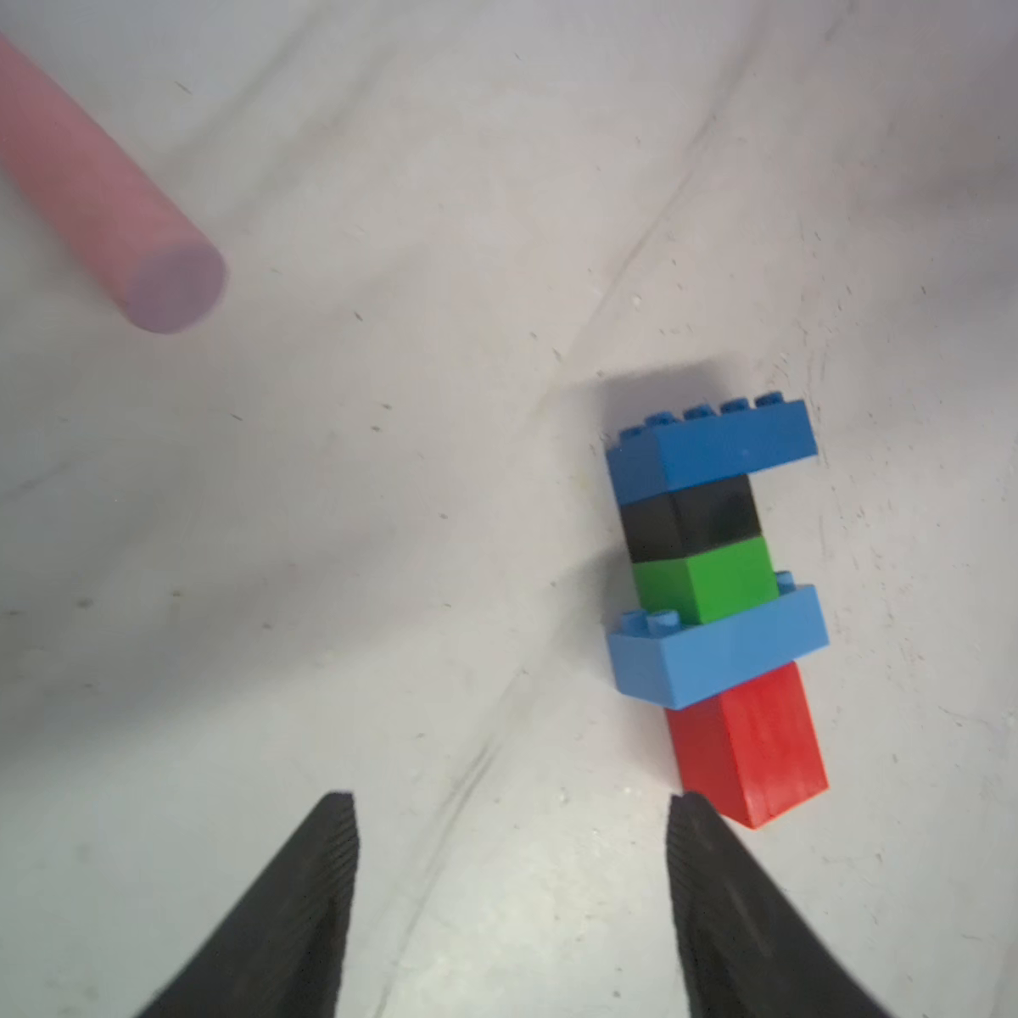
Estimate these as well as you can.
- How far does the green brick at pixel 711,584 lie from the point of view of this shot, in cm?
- About 18.3 cm
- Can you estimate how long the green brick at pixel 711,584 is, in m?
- About 0.045 m
